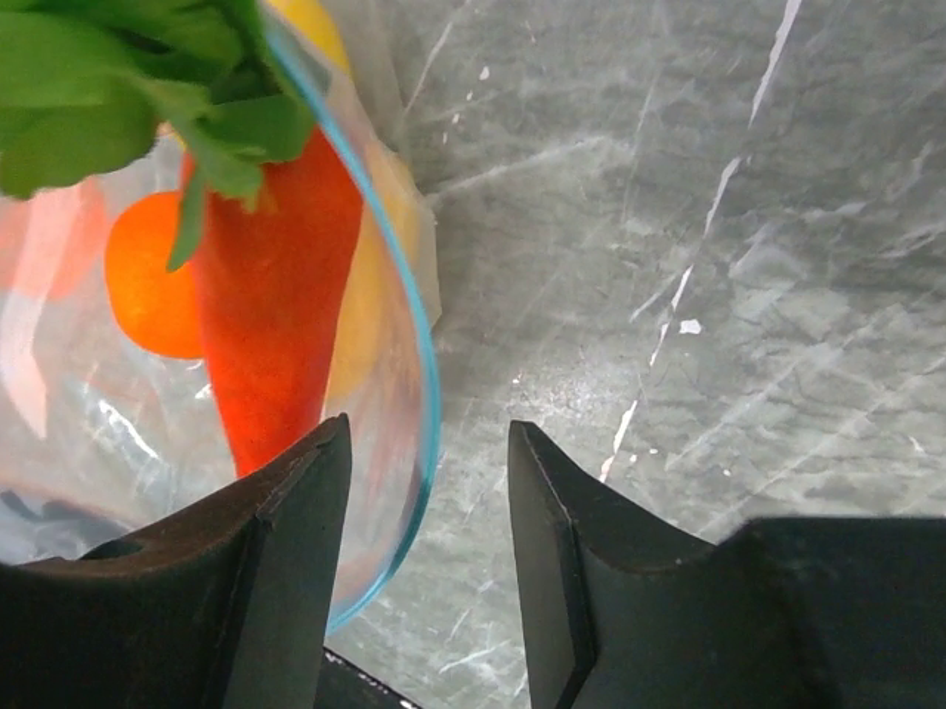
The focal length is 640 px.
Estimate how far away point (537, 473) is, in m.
0.107
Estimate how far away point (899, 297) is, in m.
0.215
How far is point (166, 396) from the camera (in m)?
0.373
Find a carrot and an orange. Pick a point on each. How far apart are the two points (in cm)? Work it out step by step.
Carrot: at (271, 262), depth ≈ 15.1 cm
Orange: at (150, 291), depth ≈ 27.2 cm
Difference in the image plane ≈ 8.7 cm
Depth difference = 27.2 - 15.1 = 12.1 cm
Distance = sqrt(difference in the image plane^2 + depth difference^2) = sqrt(8.7^2 + 12.1^2) = 14.9 cm
